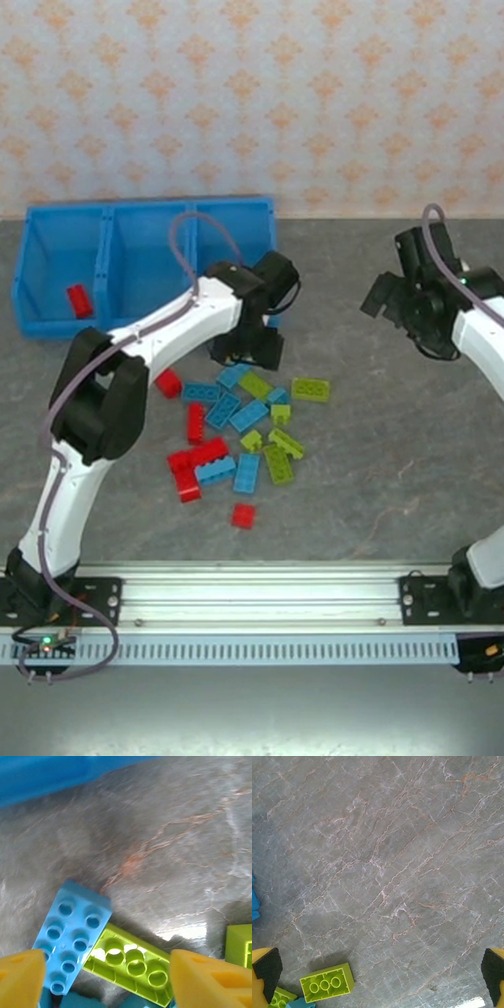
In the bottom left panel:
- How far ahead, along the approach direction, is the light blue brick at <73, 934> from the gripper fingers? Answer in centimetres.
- Roughly 2 cm.
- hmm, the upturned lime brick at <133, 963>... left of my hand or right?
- Right.
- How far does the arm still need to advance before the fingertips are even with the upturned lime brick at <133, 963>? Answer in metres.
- Roughly 0.03 m.
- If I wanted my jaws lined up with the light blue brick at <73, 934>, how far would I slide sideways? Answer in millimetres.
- Left: 19 mm.
